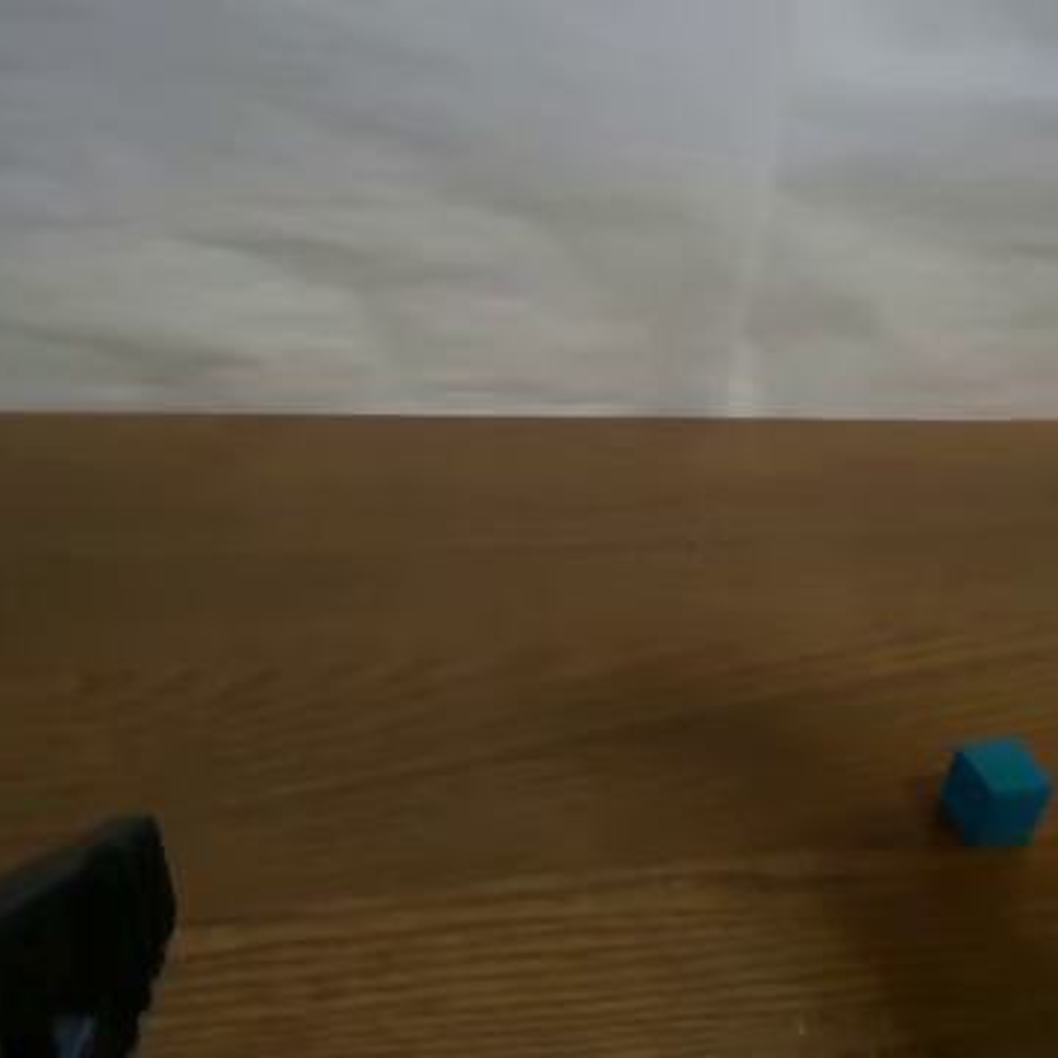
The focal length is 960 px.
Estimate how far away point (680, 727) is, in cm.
38.9
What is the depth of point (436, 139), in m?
0.555
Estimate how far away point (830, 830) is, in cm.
34.7
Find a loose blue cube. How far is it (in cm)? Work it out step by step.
Location: (997, 792)
Endpoints: (941, 792), (1050, 792)
Size in the image = 1050 - 941 = 109 px
Physical size ~ 3.8 cm
Distance = focal length * physical size / size in the image = 960 * 3.8 / 109 = 33.5 cm
